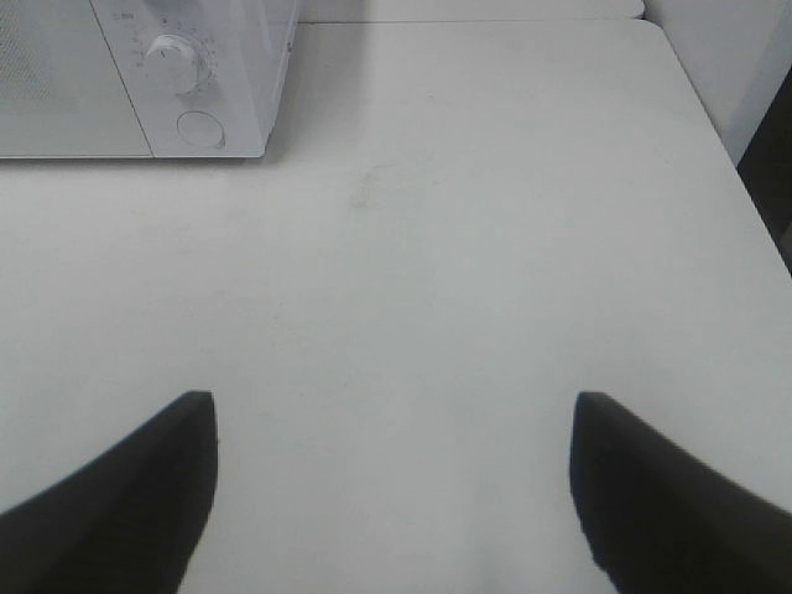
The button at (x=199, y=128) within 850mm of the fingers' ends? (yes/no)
yes
